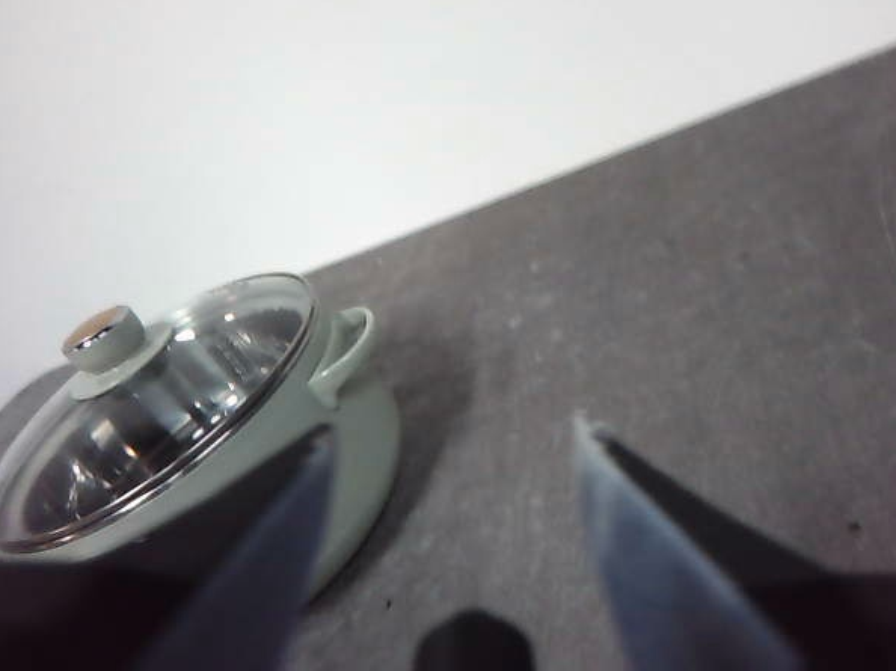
Straight-line range from the fingertips to the pot at 160,471: 10.6in.
The Euclidean distance from the gripper fingertips to the lid at 157,392 is 14.6in.
